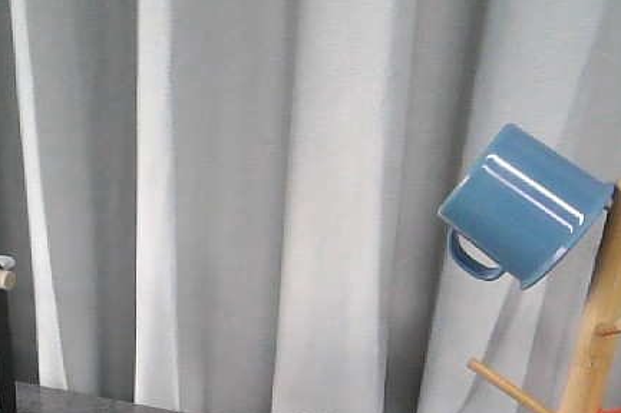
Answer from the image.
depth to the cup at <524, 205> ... 37.2 centimetres
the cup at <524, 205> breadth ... 6.6 centimetres
